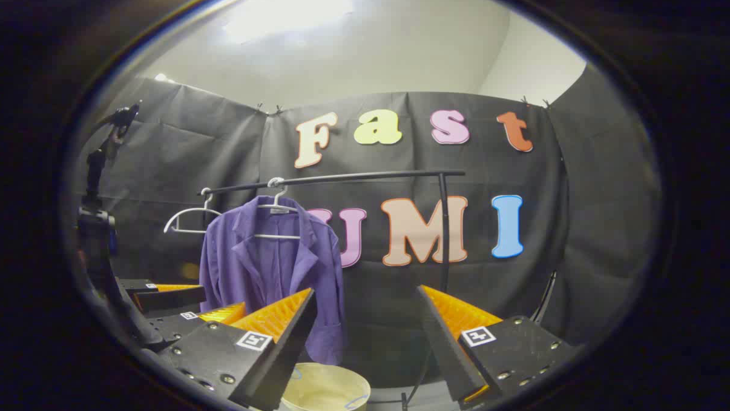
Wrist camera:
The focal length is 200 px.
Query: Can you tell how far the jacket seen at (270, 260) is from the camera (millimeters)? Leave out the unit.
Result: 503
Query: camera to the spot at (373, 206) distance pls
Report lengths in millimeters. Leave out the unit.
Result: 833
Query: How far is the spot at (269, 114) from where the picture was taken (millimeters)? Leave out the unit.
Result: 1158
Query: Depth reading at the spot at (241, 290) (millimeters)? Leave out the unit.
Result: 405
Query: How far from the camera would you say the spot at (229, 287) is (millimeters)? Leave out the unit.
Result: 390
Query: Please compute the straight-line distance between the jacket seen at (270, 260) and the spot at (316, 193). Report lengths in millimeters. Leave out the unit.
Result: 492
